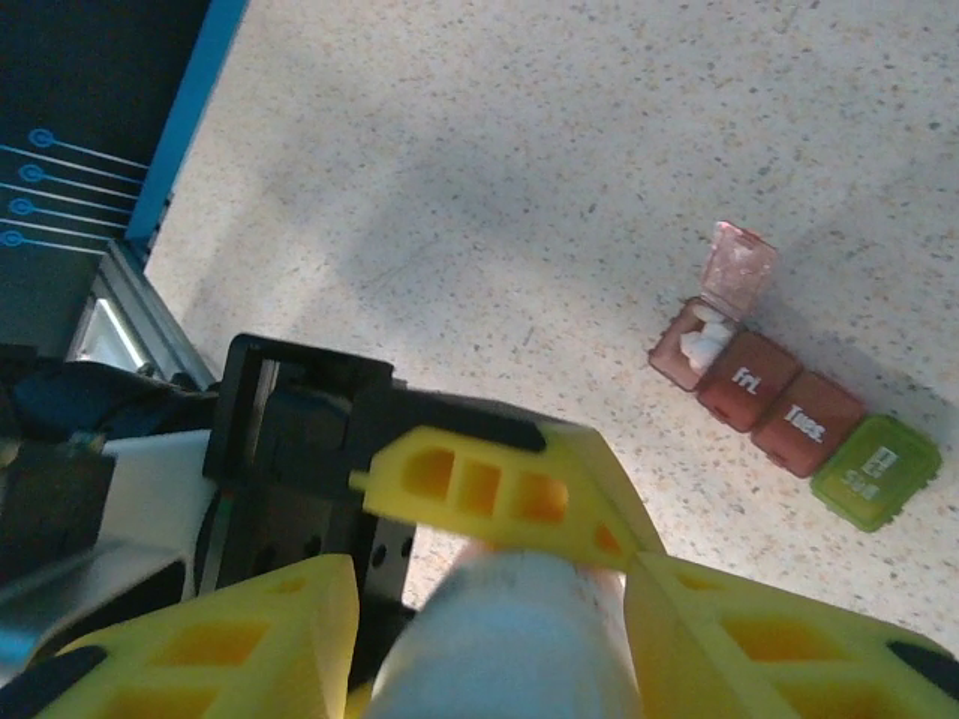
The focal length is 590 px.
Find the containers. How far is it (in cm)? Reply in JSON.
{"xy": [779, 412], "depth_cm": 24.2}
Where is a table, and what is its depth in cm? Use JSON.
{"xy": [495, 180], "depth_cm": 35.3}
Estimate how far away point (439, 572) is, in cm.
36.9
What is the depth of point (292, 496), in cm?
13.3
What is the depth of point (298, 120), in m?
0.460
